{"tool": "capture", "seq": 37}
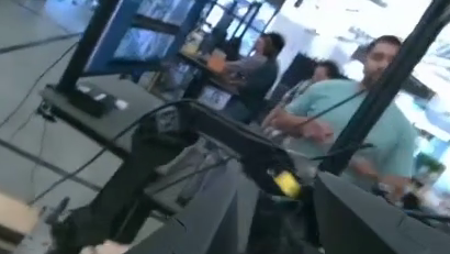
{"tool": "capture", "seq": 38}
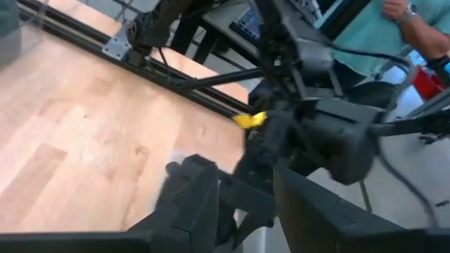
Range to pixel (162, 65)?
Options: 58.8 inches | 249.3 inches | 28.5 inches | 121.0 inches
28.5 inches
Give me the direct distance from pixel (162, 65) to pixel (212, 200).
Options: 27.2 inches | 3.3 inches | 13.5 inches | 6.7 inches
27.2 inches
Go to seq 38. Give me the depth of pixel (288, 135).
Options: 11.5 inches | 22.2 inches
11.5 inches
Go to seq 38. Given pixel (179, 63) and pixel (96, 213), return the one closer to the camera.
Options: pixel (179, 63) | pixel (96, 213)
pixel (96, 213)
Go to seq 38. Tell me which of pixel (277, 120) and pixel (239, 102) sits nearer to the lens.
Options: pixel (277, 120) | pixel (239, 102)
pixel (277, 120)
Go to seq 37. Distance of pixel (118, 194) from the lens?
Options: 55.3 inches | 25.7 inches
25.7 inches
